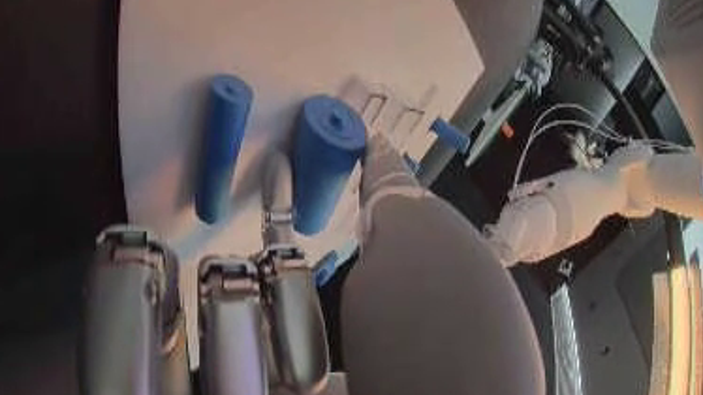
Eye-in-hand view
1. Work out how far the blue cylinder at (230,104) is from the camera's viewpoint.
2.8 inches
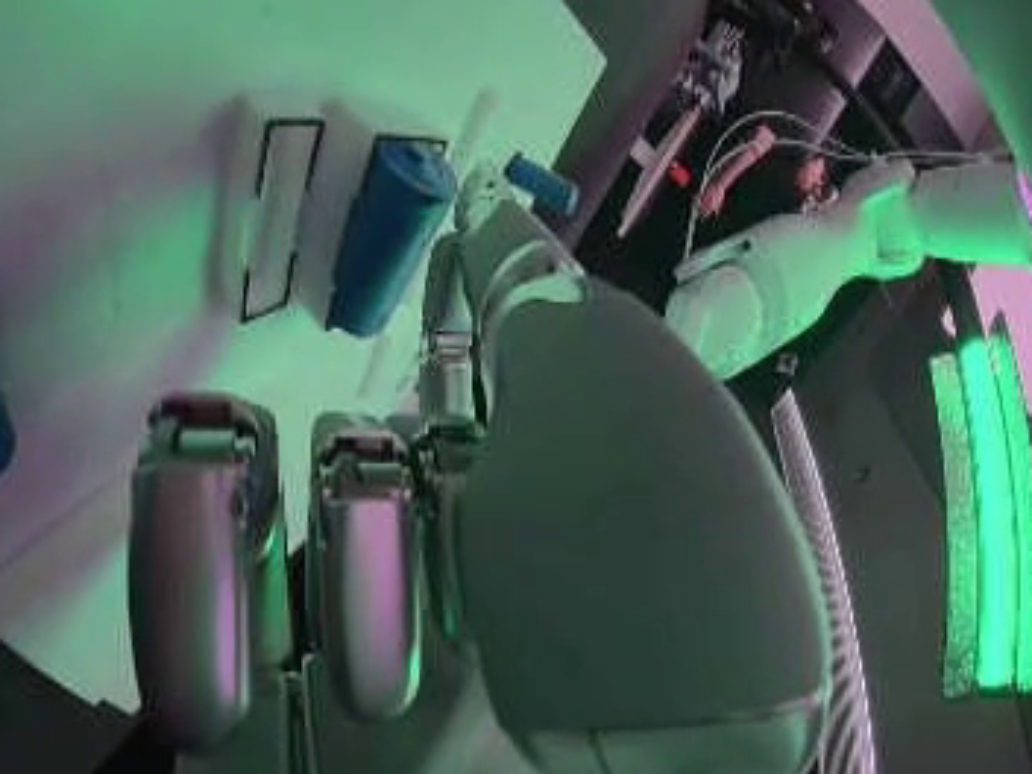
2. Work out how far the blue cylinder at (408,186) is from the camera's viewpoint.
4.4 inches
